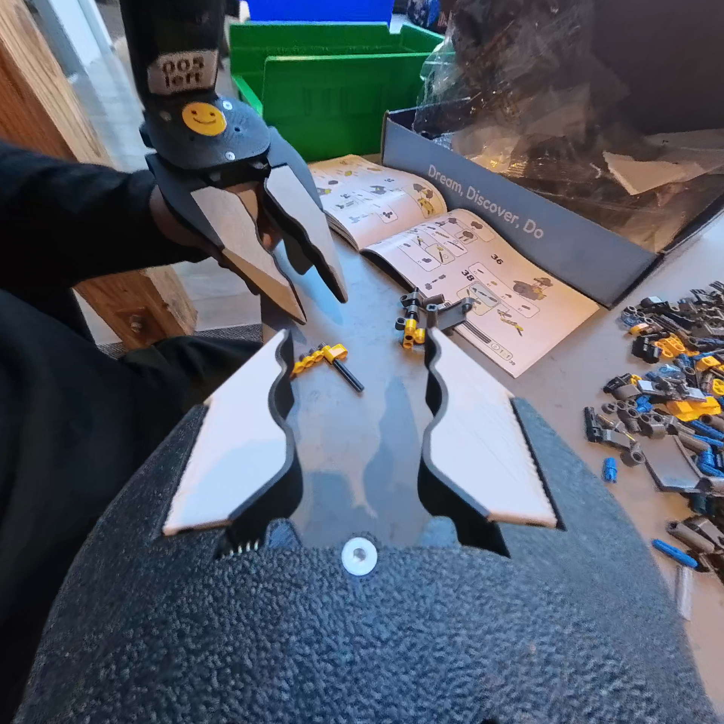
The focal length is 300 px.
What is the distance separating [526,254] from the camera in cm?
30.0

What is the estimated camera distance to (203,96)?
19.8 centimetres

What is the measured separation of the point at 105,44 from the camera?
132.24 inches

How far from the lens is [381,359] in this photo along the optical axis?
0.729 ft

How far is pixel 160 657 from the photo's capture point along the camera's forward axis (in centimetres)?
4.1

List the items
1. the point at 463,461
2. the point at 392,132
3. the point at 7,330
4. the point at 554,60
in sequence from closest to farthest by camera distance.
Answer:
the point at 463,461 → the point at 7,330 → the point at 554,60 → the point at 392,132

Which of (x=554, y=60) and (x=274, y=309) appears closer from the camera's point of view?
(x=274, y=309)

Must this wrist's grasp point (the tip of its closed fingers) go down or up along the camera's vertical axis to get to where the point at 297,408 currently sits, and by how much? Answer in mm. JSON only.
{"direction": "down", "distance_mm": 44}

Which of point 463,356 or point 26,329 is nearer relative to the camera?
point 463,356

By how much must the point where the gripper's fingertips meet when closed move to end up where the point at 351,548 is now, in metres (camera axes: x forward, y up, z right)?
(-0.098, -0.048, -0.001)

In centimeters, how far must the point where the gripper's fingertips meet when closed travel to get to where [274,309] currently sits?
12.1

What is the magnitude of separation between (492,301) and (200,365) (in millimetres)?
299

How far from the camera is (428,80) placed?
1.103 feet

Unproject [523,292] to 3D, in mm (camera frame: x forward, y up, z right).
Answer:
(272, 62, 145)

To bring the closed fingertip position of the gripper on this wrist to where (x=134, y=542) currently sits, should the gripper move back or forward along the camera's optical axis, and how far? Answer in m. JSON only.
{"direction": "back", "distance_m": 0.096}

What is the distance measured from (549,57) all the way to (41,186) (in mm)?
451

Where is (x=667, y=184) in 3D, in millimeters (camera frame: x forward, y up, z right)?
(261, 152, 262)

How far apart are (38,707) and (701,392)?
1.051ft

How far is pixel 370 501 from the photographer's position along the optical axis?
16.5cm

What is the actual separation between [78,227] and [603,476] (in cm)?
42.5

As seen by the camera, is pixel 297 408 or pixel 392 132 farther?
pixel 392 132

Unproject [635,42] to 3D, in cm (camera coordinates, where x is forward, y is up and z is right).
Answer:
(26.0, 27.4, 23.4)

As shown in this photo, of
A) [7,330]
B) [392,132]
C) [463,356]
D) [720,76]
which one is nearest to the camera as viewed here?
[463,356]

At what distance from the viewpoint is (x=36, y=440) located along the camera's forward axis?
0.148 m

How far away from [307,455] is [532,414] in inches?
5.03

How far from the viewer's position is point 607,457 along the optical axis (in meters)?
0.183

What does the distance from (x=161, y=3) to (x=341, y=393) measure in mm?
208
